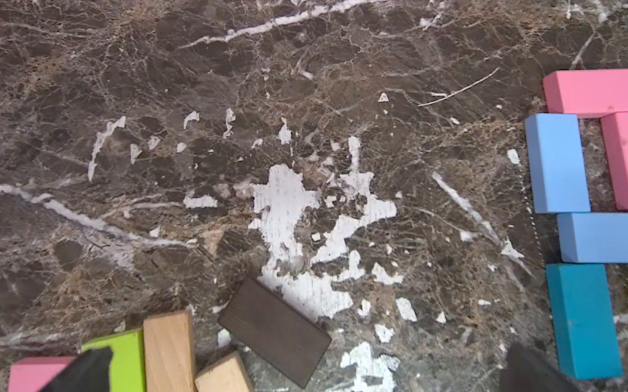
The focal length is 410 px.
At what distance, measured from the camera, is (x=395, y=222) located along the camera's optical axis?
27.0 centimetres

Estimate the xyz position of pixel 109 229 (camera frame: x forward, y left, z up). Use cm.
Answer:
(25.2, 12.4, -1.8)

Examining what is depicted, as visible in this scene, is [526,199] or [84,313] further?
[526,199]

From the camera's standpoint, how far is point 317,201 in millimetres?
266

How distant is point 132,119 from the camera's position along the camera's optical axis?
0.259 metres

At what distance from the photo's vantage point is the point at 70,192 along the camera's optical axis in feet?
0.825

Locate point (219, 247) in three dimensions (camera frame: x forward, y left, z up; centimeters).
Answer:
(25.7, 5.8, -2.8)

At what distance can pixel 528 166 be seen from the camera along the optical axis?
0.283m

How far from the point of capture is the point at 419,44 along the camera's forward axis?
283mm

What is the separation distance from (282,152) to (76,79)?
14.1cm

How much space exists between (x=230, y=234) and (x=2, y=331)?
13.6 cm

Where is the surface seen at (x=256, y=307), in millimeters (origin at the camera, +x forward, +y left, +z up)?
(242, 33, -57)

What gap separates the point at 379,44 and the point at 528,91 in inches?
4.37

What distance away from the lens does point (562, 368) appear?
268 millimetres

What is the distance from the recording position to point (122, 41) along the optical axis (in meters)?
0.263

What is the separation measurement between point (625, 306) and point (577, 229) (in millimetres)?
61

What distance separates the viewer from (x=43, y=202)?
0.249 meters

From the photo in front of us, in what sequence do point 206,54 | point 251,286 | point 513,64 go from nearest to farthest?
point 251,286 < point 206,54 < point 513,64

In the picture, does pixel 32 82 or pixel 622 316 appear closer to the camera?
pixel 32 82

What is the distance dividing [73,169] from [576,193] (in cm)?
31.8

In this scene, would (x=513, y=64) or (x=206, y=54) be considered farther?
(x=513, y=64)

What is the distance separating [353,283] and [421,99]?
124 millimetres

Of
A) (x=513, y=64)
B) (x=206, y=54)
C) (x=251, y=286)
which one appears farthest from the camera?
(x=513, y=64)
